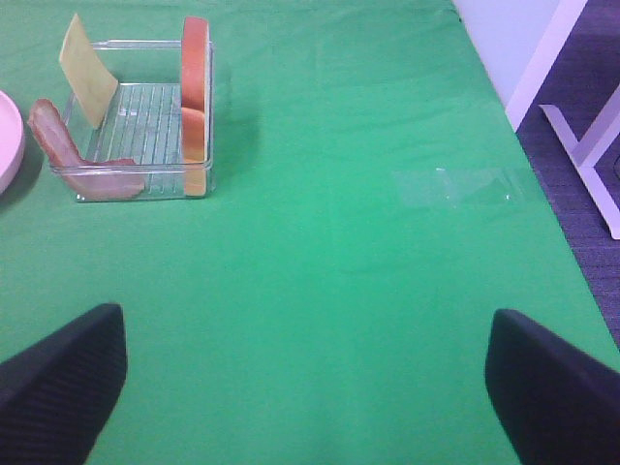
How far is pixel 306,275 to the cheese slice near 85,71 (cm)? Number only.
29.2
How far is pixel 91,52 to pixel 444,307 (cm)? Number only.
41.1
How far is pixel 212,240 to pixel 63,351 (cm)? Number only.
33.1
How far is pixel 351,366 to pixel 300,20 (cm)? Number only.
47.7
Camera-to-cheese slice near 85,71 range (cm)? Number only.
46.9
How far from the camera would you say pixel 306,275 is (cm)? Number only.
40.2
